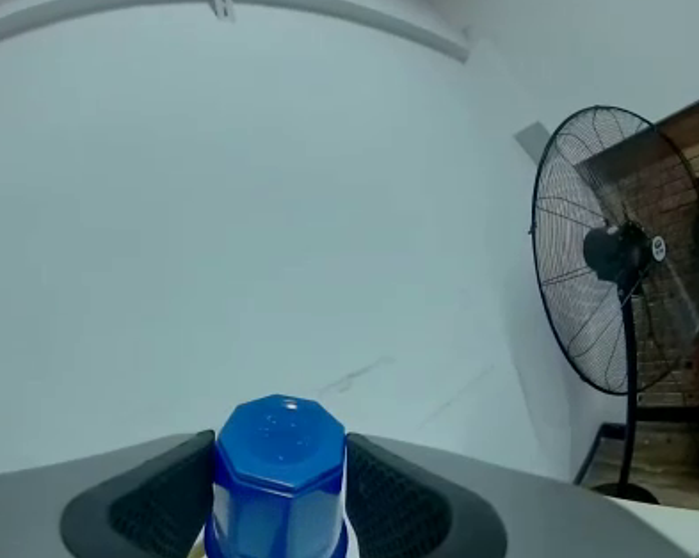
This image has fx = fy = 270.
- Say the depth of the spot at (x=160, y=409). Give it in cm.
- The depth is 28 cm.
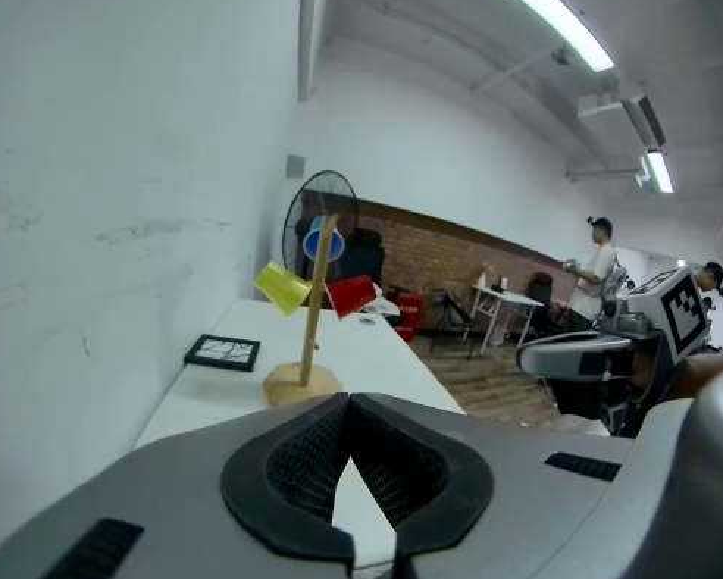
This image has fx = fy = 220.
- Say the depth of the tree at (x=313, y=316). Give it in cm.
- The depth is 38 cm.
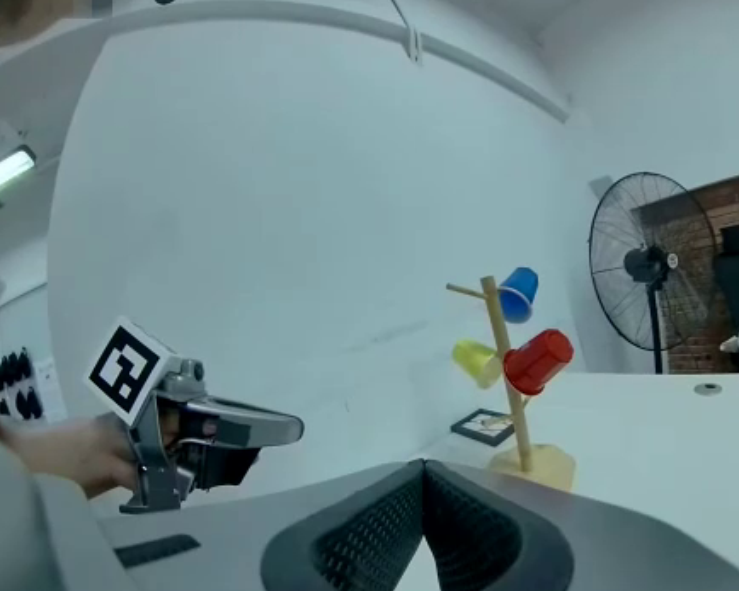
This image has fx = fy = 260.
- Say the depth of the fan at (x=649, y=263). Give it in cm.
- The depth is 69 cm.
